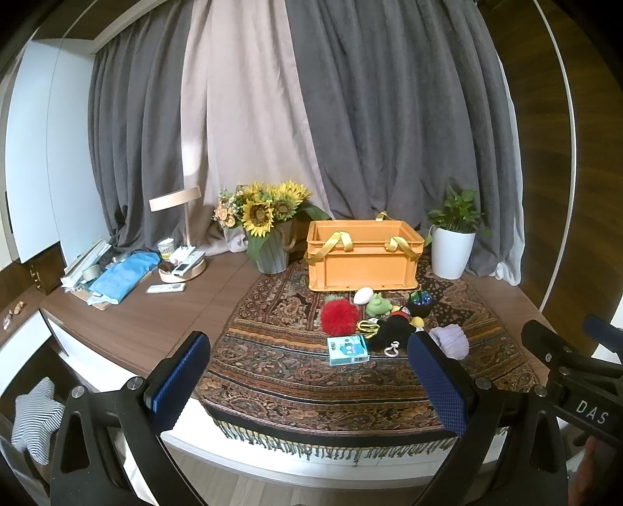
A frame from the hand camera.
Camera distance of pixel (432,419), in meters? -> Looks like 0.275m.
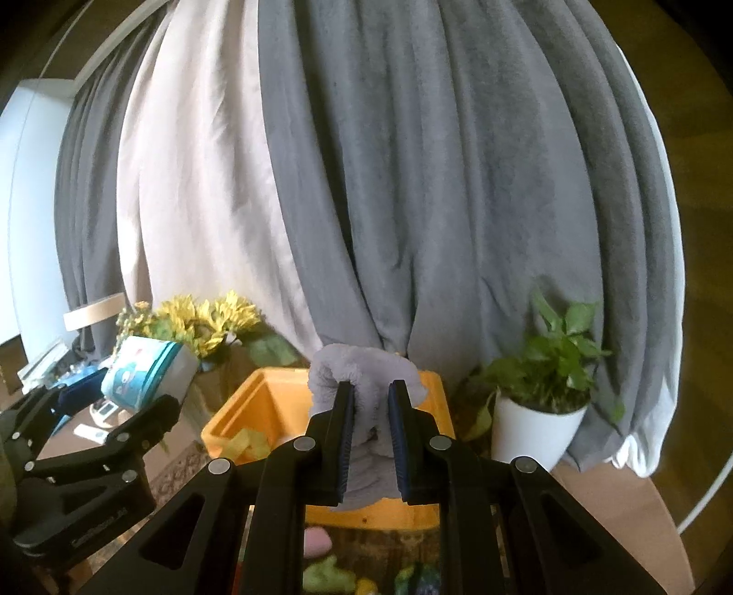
Camera distance of pixel (332,288), in meters? -> Looks like 0.455m.
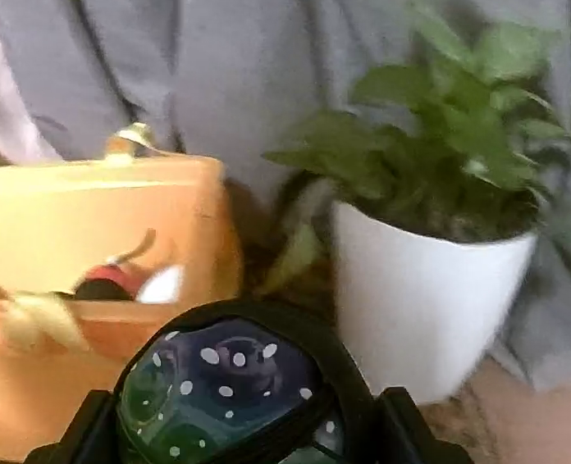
Camera distance of pixel (145,224), in meters? -> Looks like 0.391m.
